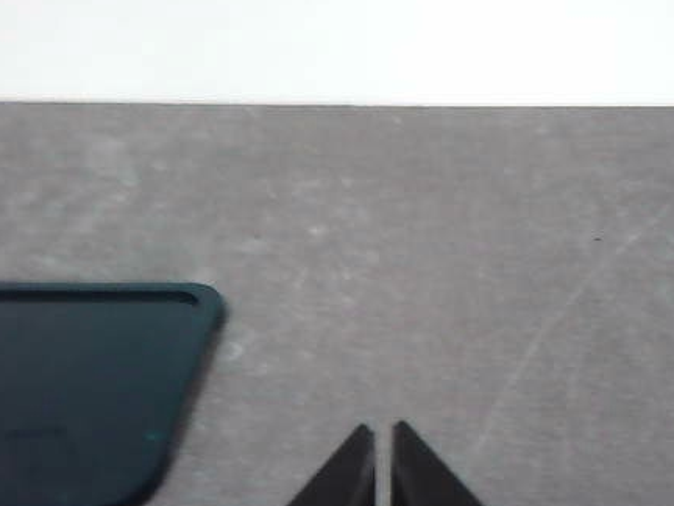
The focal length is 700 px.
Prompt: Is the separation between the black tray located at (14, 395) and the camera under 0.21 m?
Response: No

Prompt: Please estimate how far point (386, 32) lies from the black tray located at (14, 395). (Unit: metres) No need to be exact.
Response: About 0.47 m

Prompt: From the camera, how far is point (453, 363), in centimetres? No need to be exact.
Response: About 34 cm

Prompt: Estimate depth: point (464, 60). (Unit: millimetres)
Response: About 661 mm

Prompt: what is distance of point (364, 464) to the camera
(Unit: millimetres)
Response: About 103 mm

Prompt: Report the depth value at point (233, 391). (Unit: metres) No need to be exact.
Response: About 0.33 m

